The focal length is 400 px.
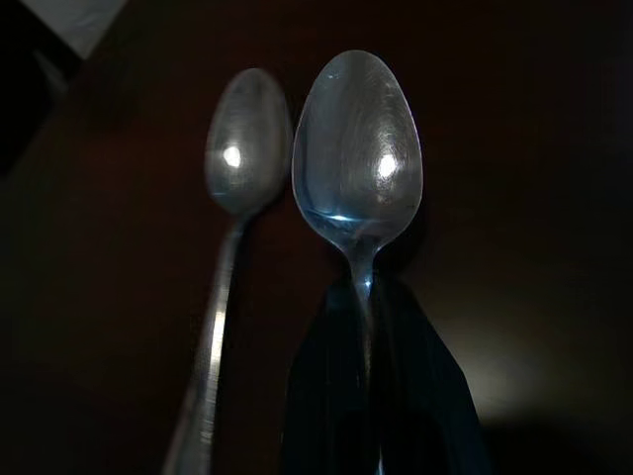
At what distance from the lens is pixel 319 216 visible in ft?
0.370

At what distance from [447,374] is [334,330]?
0.022m

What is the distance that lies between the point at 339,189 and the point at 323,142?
0.017m

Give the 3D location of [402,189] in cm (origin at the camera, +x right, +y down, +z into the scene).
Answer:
(2.2, -1.1, 10.6)

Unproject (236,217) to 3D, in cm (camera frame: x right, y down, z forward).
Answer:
(-2.8, -0.5, 13.9)

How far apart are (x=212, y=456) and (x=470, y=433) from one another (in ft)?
0.231

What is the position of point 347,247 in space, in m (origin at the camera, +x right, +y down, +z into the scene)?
(0.008, 0.004, 0.105)

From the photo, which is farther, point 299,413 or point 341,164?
point 341,164

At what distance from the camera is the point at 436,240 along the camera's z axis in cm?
9.9

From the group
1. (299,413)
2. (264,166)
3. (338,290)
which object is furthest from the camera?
(264,166)

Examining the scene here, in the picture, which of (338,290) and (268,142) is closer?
(338,290)

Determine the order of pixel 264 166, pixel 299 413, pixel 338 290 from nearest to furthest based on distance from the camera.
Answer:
1. pixel 299 413
2. pixel 338 290
3. pixel 264 166

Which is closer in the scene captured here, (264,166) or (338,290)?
(338,290)

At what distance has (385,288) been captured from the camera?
91 mm

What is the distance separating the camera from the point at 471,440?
0.062 meters

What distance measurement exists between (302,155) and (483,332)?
0.072m

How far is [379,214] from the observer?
0.106 metres

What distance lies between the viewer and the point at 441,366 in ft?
0.229

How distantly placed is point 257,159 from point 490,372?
90 millimetres

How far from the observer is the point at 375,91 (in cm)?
11.3

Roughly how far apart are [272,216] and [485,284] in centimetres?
7.2

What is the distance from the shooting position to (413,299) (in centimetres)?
9.0

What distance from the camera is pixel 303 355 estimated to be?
0.244ft
